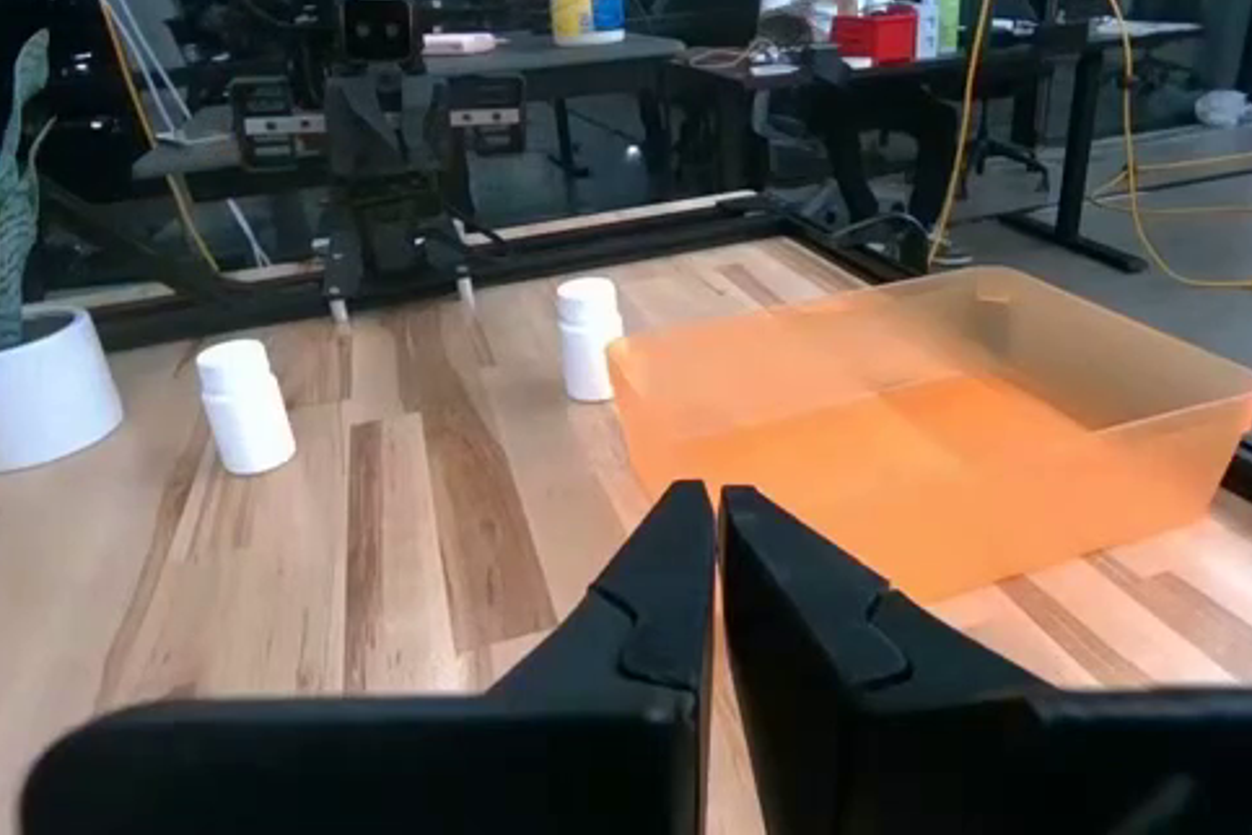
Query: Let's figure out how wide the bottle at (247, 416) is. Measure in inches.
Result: Approximately 1.6 in.
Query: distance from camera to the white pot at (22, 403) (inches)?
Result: I'd say 19.7 in.
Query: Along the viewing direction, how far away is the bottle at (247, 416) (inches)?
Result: Depth: 18.7 in.
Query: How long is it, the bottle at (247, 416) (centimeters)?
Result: It measures roughly 7.7 cm.
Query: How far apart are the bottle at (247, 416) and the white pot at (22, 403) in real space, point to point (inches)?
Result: ~6.0 in
